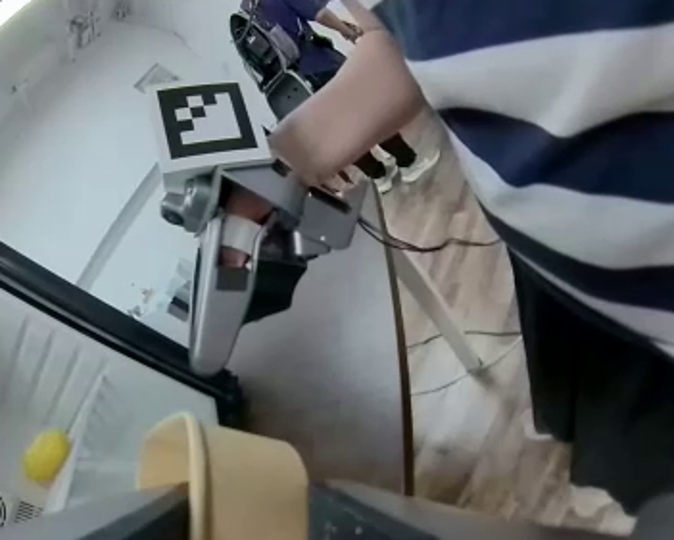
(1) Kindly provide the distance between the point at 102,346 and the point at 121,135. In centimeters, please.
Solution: 363.0
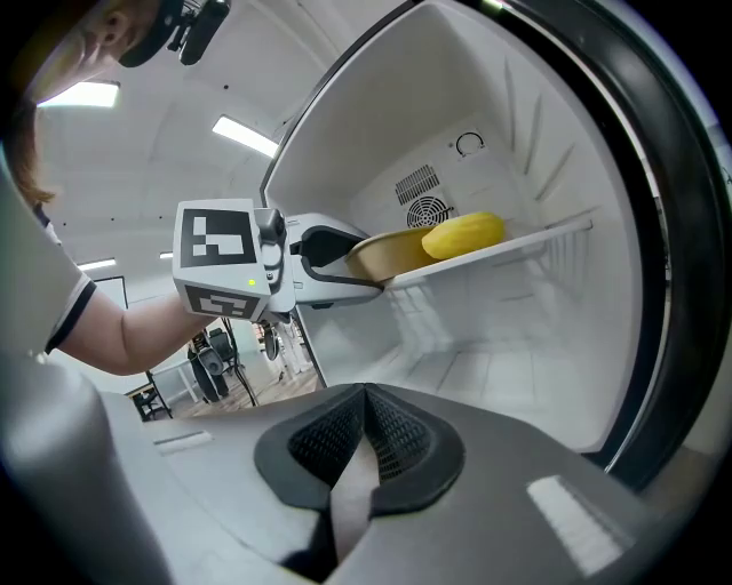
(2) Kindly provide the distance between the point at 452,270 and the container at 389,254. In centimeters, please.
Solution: 18.8
